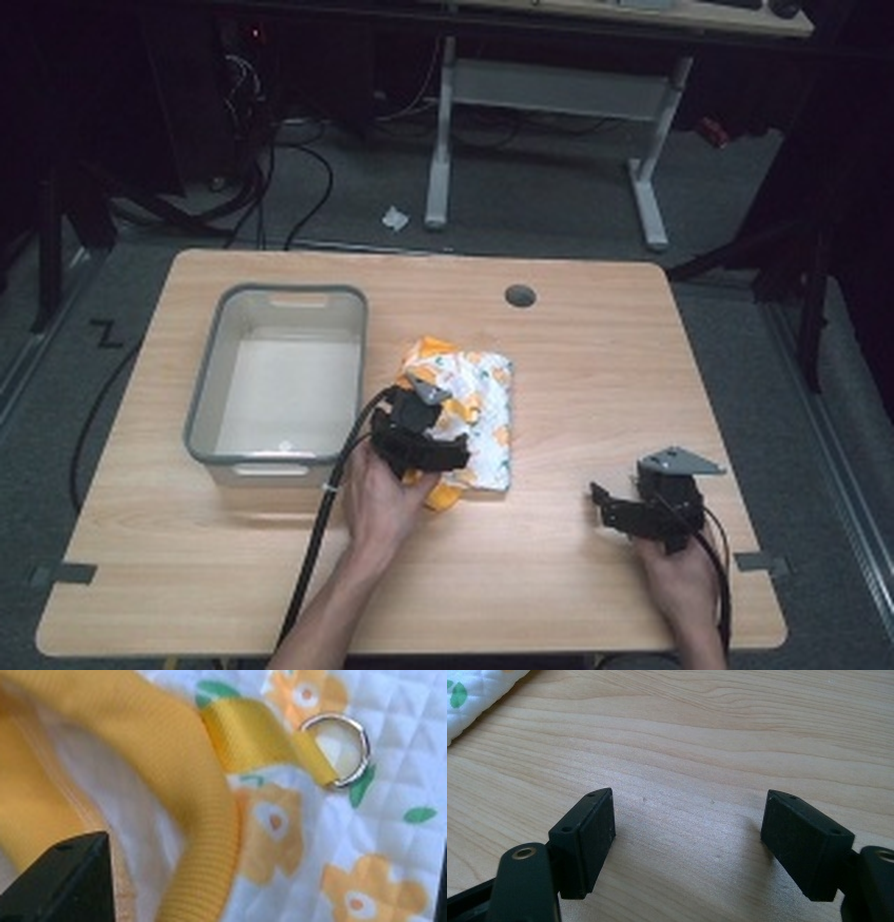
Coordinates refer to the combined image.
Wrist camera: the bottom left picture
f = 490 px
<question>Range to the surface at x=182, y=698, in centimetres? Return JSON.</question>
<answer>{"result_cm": 12.3}</answer>
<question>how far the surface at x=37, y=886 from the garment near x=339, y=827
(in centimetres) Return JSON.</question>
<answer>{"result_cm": 9.3}</answer>
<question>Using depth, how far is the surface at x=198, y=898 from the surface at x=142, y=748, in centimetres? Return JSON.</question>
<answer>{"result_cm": 4.3}</answer>
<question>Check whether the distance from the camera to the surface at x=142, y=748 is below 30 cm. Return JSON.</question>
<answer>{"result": true}</answer>
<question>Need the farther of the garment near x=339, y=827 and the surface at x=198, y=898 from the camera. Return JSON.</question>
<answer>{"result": "garment near x=339, y=827"}</answer>
